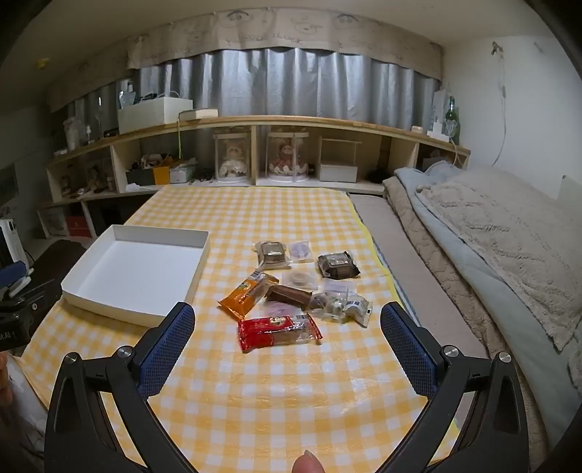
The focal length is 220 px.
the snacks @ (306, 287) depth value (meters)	0.461
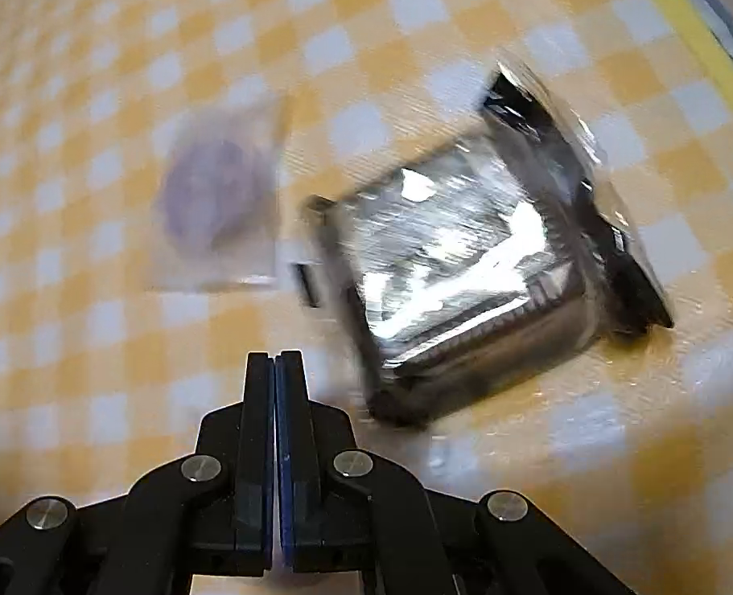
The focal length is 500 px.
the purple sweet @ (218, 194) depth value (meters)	0.174
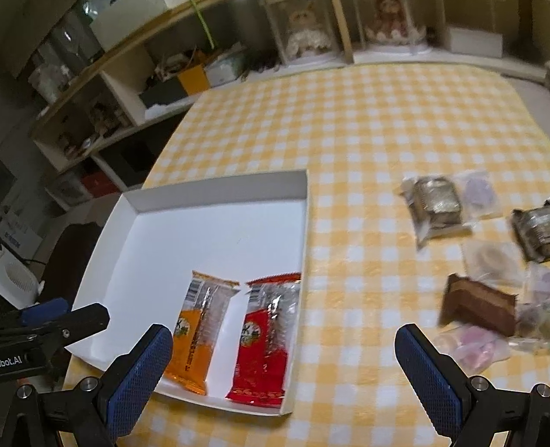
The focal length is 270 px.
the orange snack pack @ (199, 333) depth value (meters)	0.250
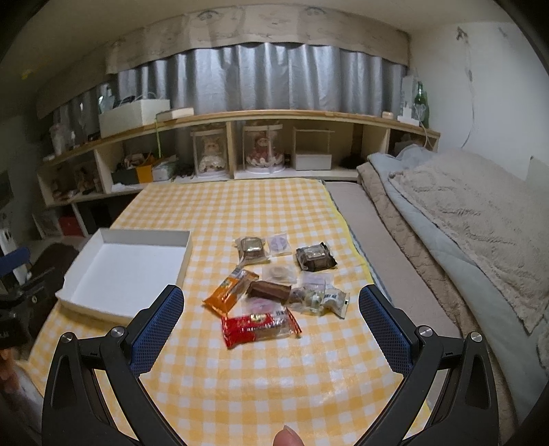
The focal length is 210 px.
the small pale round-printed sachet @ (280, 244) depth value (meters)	0.550
